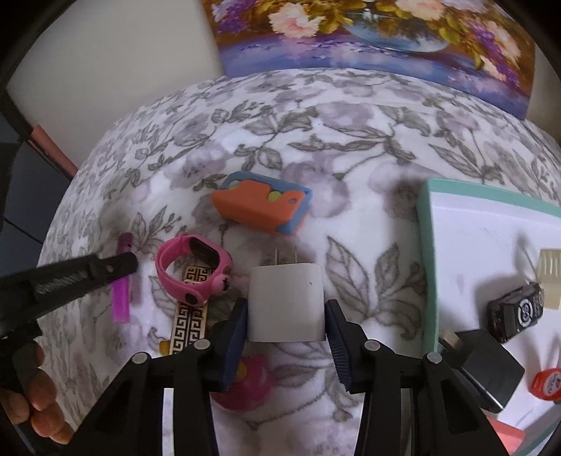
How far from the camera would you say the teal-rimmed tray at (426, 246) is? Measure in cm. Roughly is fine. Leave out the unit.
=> 11
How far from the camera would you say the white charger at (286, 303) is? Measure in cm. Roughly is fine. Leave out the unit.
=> 11
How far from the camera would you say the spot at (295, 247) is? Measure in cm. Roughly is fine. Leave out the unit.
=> 15
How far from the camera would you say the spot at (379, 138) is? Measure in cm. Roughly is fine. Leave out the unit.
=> 17
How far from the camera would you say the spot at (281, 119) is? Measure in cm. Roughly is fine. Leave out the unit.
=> 19
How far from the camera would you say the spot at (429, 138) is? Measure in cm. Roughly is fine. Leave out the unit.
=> 16
